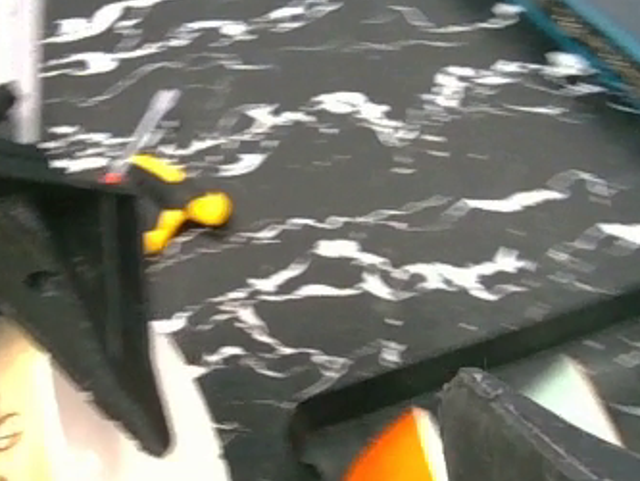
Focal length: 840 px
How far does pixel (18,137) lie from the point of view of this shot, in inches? 22.7 inches
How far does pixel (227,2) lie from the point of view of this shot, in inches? 23.9 inches
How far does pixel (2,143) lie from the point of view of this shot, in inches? 7.0 inches
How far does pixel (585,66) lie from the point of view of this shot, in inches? 20.7 inches
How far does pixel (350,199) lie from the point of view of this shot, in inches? 19.9 inches
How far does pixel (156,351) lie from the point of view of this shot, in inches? 9.8 inches
